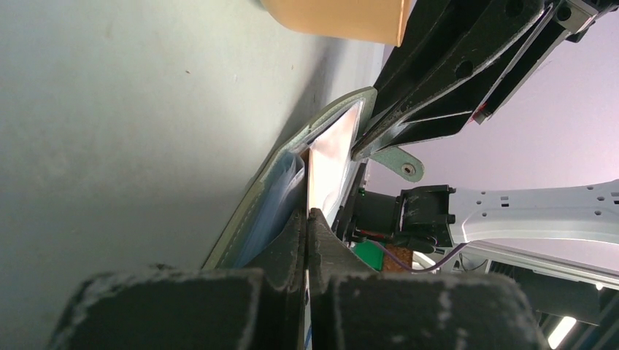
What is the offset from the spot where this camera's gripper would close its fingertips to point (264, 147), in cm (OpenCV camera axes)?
(-1.7, -2.9, -2.5)

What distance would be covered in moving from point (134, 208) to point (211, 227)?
0.110 ft

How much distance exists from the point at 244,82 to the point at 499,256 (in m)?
0.906

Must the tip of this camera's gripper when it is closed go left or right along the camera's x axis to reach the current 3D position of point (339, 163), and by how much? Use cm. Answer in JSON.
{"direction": "right", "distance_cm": 1.9}

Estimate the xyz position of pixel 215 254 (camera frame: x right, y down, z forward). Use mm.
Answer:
(-31, 25, 100)

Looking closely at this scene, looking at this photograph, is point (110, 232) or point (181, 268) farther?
point (181, 268)

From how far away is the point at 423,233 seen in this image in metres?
0.429

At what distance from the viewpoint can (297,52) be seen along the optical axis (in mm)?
139

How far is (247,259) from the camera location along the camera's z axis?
4.25 inches

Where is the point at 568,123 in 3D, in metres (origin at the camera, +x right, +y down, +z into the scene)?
(0.515, -0.106, 0.621)

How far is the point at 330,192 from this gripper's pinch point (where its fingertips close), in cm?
5.1

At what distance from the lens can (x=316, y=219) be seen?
123 mm

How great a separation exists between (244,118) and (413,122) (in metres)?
0.127

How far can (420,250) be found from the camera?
1.440 feet

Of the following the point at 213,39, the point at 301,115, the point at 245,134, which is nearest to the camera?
the point at 213,39

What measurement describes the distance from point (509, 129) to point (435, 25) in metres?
0.606

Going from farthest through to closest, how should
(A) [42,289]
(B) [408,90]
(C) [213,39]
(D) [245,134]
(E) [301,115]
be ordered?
1. (B) [408,90]
2. (E) [301,115]
3. (D) [245,134]
4. (C) [213,39]
5. (A) [42,289]

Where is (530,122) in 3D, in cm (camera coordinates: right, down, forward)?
(45.3, -11.2, 64.2)

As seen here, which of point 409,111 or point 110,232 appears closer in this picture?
point 110,232

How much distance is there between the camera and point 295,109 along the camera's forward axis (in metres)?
0.153

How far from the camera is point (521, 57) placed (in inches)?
6.82

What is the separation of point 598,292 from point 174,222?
3.698ft

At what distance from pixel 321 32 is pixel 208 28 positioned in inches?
1.36

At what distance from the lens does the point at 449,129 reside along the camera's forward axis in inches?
8.22

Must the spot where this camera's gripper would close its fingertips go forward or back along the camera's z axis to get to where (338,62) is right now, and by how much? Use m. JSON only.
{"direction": "forward", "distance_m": 0.077}

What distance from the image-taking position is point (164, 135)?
68 mm

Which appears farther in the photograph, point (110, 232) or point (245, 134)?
point (245, 134)
